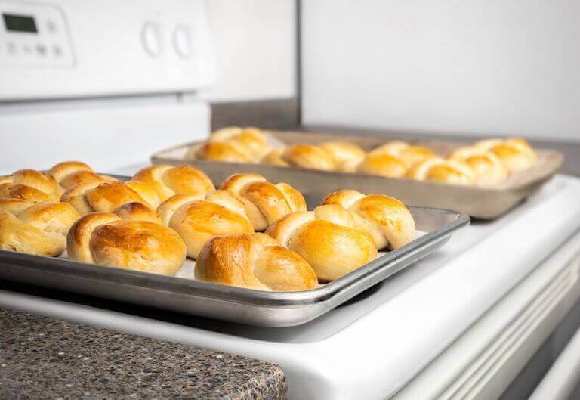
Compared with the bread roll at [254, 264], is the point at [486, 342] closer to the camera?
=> no
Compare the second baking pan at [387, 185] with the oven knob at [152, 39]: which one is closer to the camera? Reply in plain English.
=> Depth-wise, of the second baking pan at [387, 185] and the oven knob at [152, 39], the nearer is the second baking pan.
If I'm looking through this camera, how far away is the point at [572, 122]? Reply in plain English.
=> From where the picture was taken, the point at [572, 122] is about 175.6 centimetres away.
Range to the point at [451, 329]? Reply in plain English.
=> The point at [451, 329] lies at roughly 86.5 centimetres from the camera.
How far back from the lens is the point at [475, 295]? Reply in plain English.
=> The depth at the point at [475, 295] is 91.5 centimetres.
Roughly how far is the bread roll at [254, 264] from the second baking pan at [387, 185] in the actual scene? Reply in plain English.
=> Going straight from the bread roll at [254, 264] to the second baking pan at [387, 185] covers 32.9 centimetres.
